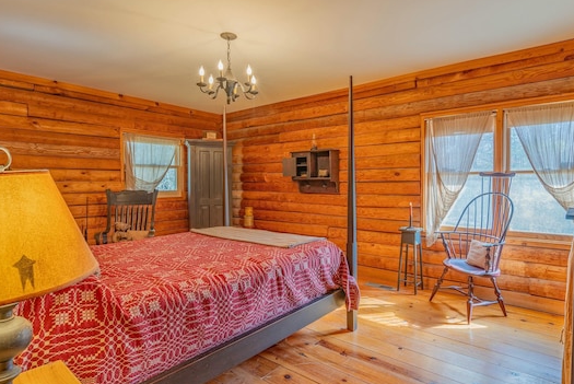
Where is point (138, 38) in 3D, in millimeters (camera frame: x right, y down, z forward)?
(-1306, -1351, 2970)

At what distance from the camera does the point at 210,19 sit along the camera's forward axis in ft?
8.53

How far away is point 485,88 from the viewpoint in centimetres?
338

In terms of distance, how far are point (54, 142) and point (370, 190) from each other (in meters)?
3.98

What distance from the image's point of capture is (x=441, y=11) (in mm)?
2436

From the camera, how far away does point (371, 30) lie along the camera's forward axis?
2754mm

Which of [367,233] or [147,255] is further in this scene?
[367,233]

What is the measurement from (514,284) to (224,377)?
293cm

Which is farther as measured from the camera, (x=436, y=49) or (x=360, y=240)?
(x=360, y=240)

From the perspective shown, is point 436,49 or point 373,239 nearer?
point 436,49

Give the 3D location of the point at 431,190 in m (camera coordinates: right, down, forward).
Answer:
(1.67, -0.01, 3.77)

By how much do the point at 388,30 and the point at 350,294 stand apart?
7.39ft

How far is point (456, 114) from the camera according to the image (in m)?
3.56

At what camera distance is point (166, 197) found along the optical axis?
5.33 meters

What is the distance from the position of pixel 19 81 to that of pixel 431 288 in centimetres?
532

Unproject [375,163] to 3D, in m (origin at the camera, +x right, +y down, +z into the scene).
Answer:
(1.15, -0.37, 4.23)

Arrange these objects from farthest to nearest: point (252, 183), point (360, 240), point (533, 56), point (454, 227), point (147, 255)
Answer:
point (252, 183) → point (360, 240) → point (454, 227) → point (533, 56) → point (147, 255)

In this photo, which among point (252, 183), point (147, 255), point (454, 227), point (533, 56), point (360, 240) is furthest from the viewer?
point (252, 183)

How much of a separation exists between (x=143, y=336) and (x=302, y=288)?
3.81 ft

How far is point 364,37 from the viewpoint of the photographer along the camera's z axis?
291cm

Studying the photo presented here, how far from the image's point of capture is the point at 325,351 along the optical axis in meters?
2.51

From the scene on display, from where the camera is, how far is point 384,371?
7.31 feet

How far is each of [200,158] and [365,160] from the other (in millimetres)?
2595
